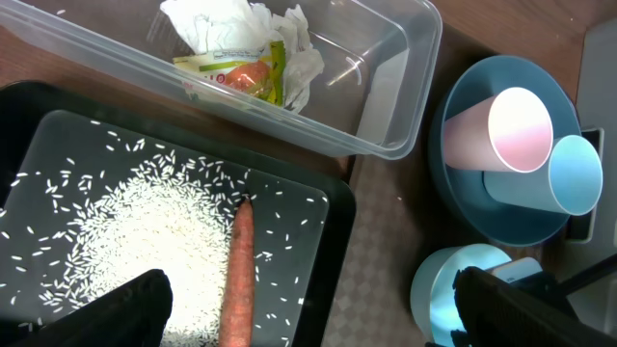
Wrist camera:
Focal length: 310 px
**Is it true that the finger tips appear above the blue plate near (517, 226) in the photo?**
No.

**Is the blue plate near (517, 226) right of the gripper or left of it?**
Right.

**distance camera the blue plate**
Approximately 0.343 m.

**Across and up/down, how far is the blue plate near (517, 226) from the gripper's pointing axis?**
Right: 0.228 m, down: 0.130 m.

